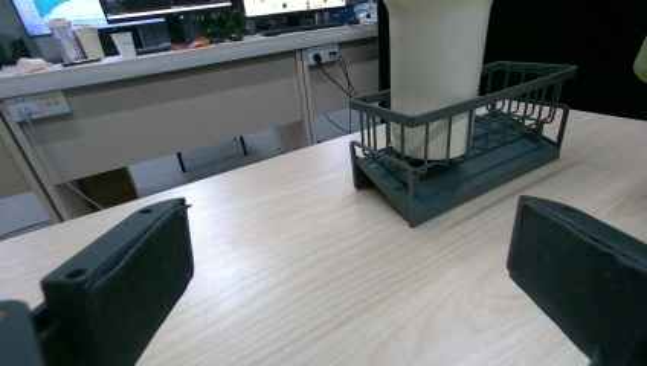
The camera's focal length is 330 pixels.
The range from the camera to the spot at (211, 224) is 35 cm.
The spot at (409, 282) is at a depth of 24 cm.
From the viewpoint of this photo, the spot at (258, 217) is 35 cm away.
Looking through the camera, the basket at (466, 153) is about 31 cm away.
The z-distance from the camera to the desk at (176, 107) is 142 cm.
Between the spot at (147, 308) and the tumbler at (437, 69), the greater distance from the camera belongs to the tumbler at (437, 69).
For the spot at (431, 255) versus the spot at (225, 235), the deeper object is the spot at (225, 235).
